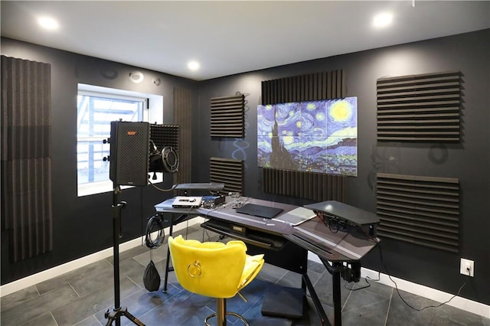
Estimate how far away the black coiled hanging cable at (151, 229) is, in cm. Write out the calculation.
Opposite edges: (156, 214), (153, 248)
Actual size ≈ 34.0 cm
Size in the image = √((156 − 153)² + (248 − 214)²) = 34 px
Focal length ≈ 250 px
Distance = focal length × actual size / size in the image = 250 × 34.0 / 34 = 250.0 cm
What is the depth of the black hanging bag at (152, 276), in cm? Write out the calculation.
Opposite edges: (150, 260), (155, 291)
Actual size ≈ 29.7 cm
Size in the image = √((155 − 150)² + (291 − 260)²) = 31 px
Distance = focal length × actual size / size in the image = 250 × 29.7 / 31 = 239.5 cm
